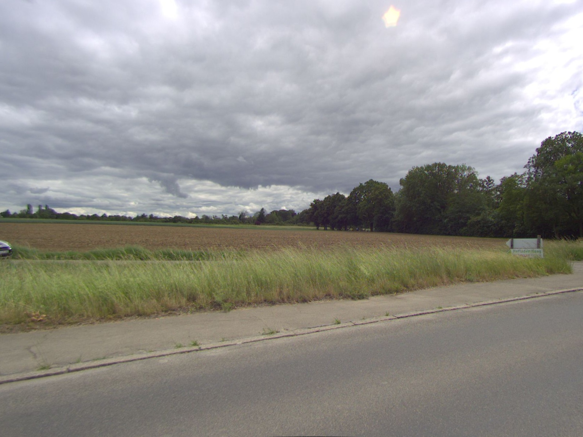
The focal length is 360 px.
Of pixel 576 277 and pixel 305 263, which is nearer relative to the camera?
pixel 305 263

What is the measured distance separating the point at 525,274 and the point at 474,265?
6.20 feet

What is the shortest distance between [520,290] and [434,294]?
2340 mm

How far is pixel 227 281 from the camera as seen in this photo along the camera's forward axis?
23.5 feet

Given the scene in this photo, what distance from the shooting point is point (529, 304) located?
6.72 meters

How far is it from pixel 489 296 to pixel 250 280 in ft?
16.9

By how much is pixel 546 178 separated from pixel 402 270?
86.9m

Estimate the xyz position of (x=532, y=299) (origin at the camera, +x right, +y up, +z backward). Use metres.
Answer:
(5.14, -1.65, -7.30)

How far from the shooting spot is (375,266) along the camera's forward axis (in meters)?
9.02

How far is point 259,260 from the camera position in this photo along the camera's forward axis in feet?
25.3

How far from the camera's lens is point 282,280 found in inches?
294

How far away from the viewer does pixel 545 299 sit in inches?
286

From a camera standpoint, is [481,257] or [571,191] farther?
[571,191]

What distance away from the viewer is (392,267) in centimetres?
905

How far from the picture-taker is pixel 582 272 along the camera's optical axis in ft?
37.7

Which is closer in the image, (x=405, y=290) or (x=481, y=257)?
(x=405, y=290)

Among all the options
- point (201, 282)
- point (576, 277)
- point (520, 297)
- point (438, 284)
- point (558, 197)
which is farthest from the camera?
point (558, 197)

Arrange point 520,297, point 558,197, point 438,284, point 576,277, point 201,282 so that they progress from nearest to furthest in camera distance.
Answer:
point 201,282, point 520,297, point 438,284, point 576,277, point 558,197

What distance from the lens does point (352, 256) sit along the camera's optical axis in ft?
28.5

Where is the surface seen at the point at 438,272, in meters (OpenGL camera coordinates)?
(4.00, -1.39, -9.47)

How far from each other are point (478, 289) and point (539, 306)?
5.50ft

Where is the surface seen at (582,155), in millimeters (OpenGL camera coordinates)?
(62641, 12984, -73308)

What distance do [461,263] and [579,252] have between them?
42.3 feet
